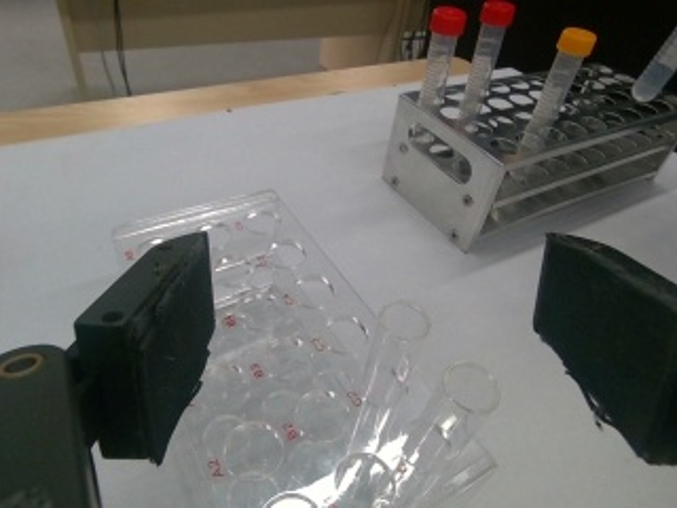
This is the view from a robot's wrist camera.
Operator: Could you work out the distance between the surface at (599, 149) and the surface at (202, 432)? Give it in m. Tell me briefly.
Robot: Somewhere around 0.338 m.
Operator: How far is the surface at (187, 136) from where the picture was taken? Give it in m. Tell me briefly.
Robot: It's roughly 0.395 m from the lens.
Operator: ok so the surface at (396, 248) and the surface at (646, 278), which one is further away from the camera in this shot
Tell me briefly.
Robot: The surface at (396, 248) is farther.
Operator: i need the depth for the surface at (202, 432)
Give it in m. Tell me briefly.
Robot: Roughly 0.139 m.
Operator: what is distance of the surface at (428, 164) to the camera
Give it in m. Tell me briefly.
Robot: The surface at (428, 164) sits about 0.329 m away.
